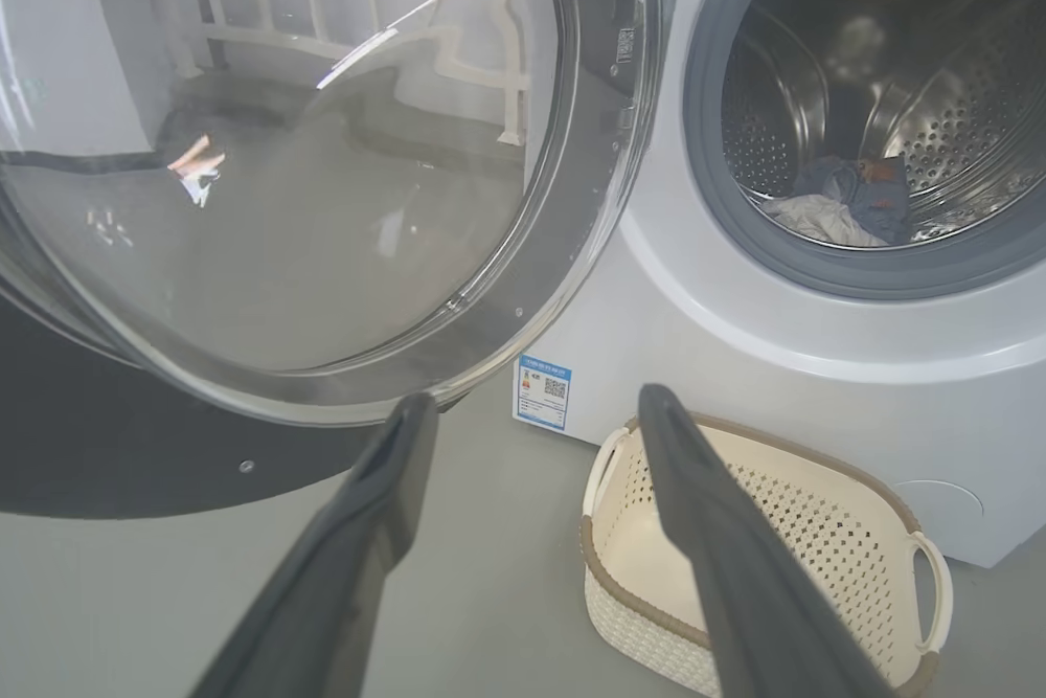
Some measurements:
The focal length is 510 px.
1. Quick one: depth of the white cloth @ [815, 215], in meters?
Maybe 0.555m.
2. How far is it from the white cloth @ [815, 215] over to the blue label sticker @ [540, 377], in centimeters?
Around 35.8cm, point to point.
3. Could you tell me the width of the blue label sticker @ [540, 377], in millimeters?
About 65mm.
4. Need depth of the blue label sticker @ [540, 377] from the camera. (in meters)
I'd say 0.603m.
